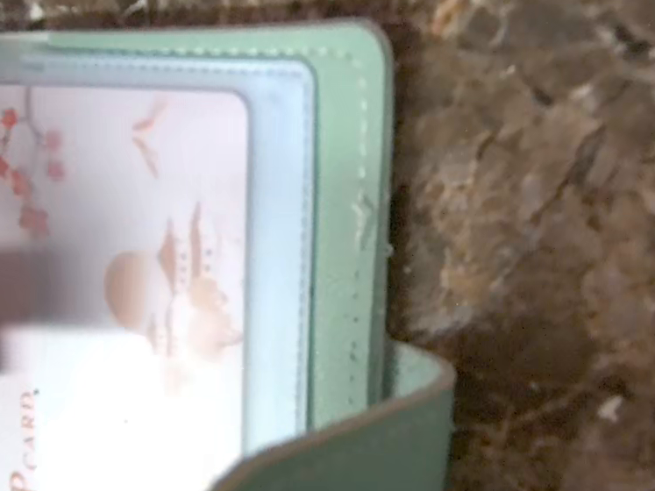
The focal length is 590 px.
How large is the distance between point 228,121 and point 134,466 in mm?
56

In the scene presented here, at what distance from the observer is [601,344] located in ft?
0.257

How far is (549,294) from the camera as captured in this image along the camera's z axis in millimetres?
80

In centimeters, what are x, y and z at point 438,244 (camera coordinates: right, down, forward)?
(1.6, 0.0, 8.5)

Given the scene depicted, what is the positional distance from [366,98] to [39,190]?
0.058m

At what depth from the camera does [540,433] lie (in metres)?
0.083

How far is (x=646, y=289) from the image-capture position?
7.5 cm

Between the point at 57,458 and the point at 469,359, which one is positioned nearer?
the point at 469,359

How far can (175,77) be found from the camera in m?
0.089

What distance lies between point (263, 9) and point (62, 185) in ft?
0.137

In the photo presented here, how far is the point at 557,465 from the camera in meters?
0.082

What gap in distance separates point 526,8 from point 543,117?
0.53 inches

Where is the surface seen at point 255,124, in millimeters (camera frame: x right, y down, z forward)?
(-10, -16, 85)

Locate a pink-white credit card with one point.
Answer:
(108,269)

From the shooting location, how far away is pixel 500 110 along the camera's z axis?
8.0 centimetres

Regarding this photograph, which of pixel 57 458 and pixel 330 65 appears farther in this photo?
pixel 57 458

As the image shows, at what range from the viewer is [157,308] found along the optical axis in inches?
3.72
